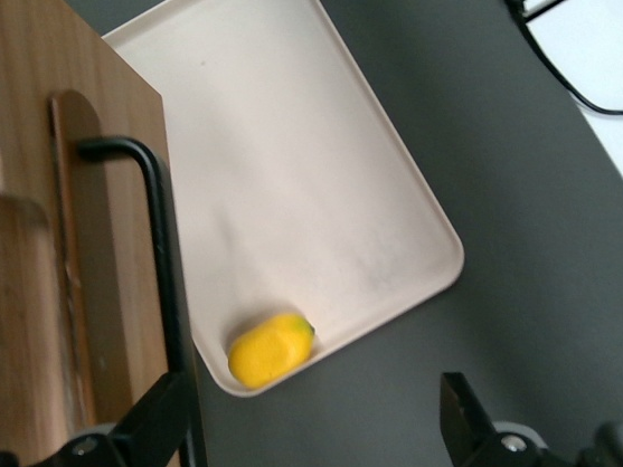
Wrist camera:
the yellow lemon at pixel (272,349) depth (from camera): 14.8 inches.
gripper approach offset of the tray at pixel (310,215): 10.8 inches.
the tray at pixel (310,215) vertical offset from gripper line, gripper frame: Up: 1.4 inches.
the yellow lemon at pixel (272,349) L-R distance from jaws: Left: 1.9 inches.
